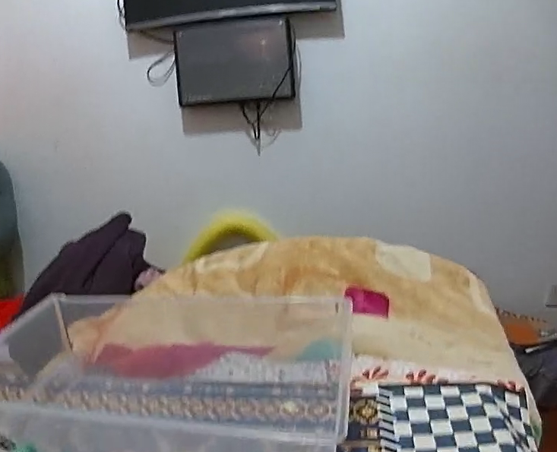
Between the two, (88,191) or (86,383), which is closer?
(86,383)

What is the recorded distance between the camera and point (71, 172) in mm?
1698

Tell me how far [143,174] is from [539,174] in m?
1.462

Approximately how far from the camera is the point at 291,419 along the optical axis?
0.306 meters

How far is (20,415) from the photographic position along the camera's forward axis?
213mm

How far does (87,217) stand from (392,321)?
136.1 cm

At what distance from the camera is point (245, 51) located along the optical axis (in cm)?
150.2

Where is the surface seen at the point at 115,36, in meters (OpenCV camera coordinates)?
(-0.568, -0.737, 1.587)

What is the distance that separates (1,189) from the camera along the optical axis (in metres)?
1.622

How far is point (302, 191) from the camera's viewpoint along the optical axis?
5.439 feet

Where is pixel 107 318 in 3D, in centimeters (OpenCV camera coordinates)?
(-14.3, 7.5, 37.0)

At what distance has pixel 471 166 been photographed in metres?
1.586

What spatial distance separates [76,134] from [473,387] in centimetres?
168.9

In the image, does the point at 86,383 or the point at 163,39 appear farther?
the point at 163,39

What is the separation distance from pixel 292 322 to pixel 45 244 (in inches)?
67.11

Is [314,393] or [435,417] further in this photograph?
[314,393]

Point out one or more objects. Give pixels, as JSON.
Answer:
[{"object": "clear bin", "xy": [158, 390]}]

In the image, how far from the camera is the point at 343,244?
927 millimetres
